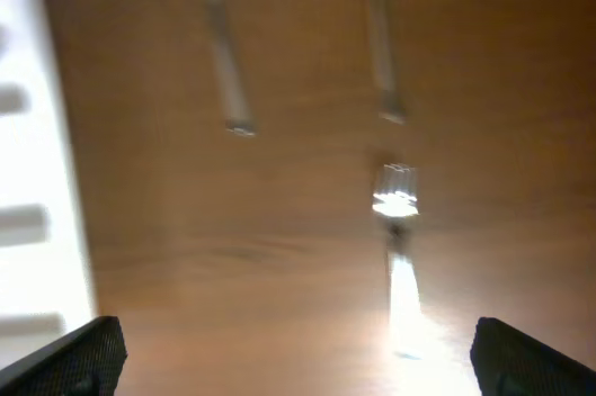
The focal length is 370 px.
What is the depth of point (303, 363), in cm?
35.0
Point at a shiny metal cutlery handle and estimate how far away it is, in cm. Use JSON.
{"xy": [238, 113], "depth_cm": 32.5}
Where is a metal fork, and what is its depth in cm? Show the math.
Pixel: (393, 196)
Edges: (393, 164), (401, 355)
Apparent span = sqrt((401 - 393)**2 + (355 - 164)**2) = 191 px
Real span ~ 18.3 cm
Distance = focal length * real span / apparent span = 370 * 18.3 / 191 = 35.5 cm
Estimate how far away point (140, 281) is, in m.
0.34
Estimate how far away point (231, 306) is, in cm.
34.4
